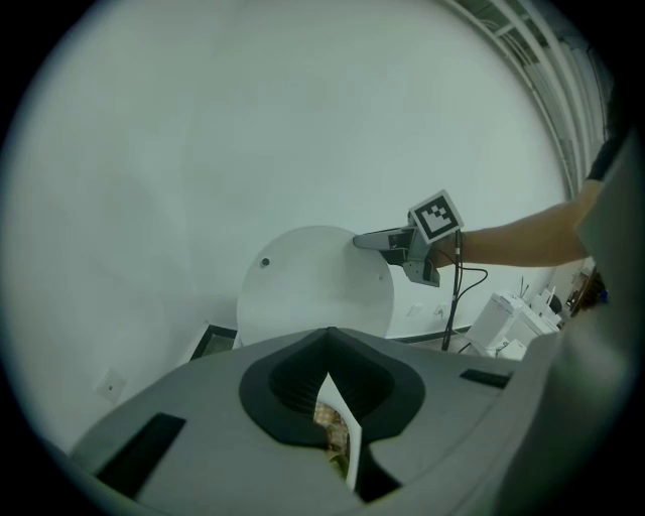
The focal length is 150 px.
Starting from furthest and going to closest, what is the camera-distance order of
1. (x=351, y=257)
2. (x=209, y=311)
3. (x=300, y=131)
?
(x=209, y=311) → (x=300, y=131) → (x=351, y=257)

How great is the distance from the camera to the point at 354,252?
30.4 centimetres

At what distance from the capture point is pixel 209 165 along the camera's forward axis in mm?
420

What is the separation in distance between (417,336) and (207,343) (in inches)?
50.14

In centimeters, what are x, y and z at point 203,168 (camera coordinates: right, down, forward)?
(-43.1, -32.0, 42.0)

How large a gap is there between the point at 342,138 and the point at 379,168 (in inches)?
6.39

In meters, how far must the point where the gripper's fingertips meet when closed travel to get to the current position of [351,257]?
0.208

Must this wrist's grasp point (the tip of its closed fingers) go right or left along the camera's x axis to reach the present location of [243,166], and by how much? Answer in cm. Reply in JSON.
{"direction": "left", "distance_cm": 27.6}

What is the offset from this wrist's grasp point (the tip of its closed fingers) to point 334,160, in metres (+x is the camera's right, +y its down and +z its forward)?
(0.031, -0.372, 0.342)

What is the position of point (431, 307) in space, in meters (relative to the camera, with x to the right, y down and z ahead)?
(0.642, 0.299, 0.754)

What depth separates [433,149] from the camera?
0.433m

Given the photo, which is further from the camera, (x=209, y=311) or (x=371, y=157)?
(x=209, y=311)

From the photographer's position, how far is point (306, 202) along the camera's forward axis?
50.2 cm

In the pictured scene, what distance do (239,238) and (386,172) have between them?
58.9 centimetres

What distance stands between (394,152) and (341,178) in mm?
219

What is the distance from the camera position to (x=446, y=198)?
7.82 inches

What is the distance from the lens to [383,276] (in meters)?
0.313

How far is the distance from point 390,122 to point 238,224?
2.153 ft

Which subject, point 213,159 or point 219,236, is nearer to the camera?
point 213,159

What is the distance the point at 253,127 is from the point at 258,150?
86mm

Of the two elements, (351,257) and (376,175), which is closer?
(351,257)

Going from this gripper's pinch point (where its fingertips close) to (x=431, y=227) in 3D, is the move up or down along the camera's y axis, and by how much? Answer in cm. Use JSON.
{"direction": "up", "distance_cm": 10.1}

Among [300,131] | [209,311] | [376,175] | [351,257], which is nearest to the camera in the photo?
[351,257]

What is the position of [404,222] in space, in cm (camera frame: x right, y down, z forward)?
(32.3, -13.7, 54.6)

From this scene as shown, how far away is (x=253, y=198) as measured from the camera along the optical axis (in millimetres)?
483

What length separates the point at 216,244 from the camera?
534 mm

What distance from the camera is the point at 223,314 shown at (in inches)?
26.12
